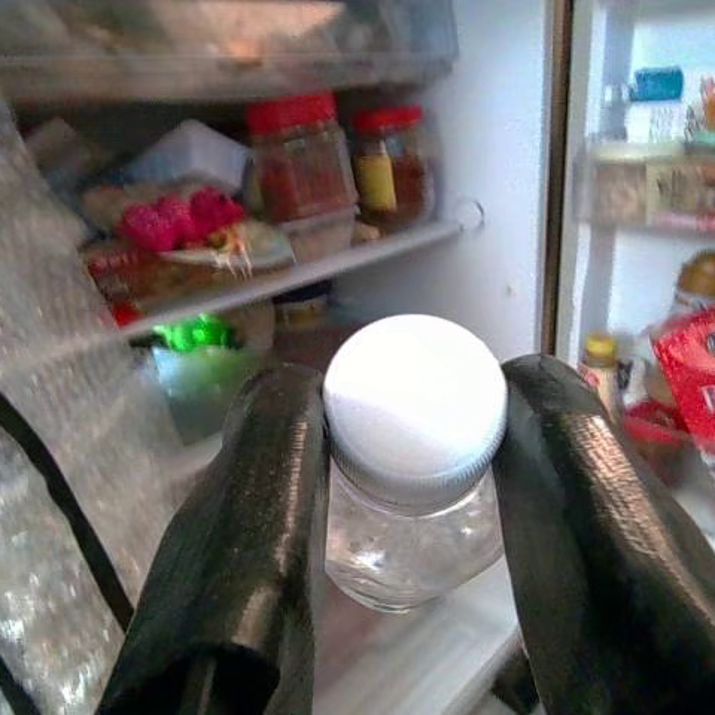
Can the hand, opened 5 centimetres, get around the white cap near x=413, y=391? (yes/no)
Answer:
Yes.
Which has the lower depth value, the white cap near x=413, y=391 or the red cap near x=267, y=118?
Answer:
The white cap.
